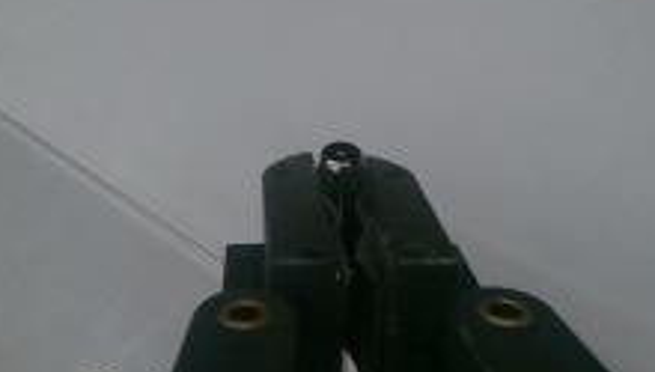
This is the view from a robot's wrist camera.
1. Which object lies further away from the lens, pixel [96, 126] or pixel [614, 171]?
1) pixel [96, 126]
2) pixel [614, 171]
1
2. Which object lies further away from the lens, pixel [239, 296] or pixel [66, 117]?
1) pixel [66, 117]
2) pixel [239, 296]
1
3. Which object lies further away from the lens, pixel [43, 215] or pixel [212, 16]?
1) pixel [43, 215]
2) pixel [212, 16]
2
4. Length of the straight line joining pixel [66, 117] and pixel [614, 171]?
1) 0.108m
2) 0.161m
2
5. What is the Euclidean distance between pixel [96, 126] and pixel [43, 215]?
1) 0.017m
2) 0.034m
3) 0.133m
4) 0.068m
2
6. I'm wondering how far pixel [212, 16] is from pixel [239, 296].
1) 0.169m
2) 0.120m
1
